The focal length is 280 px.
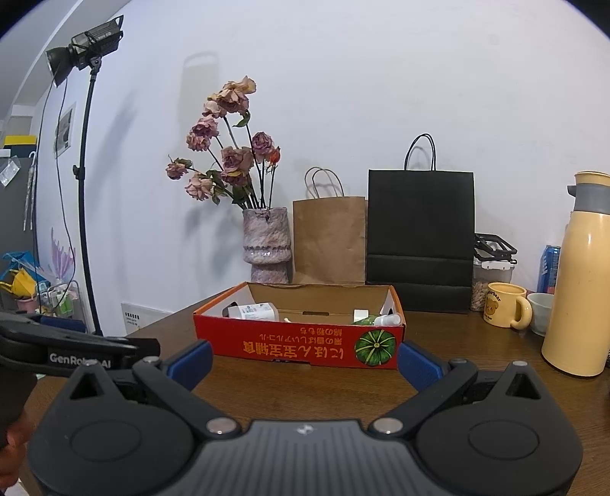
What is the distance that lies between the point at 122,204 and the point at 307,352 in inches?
46.73

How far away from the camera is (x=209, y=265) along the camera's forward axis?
3.179 ft

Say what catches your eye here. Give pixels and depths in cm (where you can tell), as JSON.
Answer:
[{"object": "shallow red cardboard box", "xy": [301, 345], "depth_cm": 40.6}, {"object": "light stand", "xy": [82, 183], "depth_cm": 68.9}, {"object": "white labelled bottle", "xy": [254, 311], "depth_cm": 48.2}, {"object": "green spray bottle", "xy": [376, 319]}]

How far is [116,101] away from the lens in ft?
3.329

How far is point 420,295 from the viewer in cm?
62.4

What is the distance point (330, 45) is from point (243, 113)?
1.434ft

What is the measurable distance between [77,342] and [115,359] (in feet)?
0.084

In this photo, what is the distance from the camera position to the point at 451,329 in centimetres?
51.2

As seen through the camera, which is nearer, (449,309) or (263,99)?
(449,309)

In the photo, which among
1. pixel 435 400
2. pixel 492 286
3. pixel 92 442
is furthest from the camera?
pixel 492 286

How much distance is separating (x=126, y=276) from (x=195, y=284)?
47.6 cm

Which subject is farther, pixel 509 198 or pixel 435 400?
pixel 509 198

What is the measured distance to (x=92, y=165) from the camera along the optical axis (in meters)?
1.152

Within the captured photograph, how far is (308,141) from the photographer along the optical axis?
29.76 inches

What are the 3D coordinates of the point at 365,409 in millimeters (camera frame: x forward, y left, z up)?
(306, -71, -158)

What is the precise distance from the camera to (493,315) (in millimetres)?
505

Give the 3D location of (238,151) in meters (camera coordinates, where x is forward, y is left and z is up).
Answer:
(0.614, 0.160, 0.296)

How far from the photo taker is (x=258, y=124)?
796 millimetres
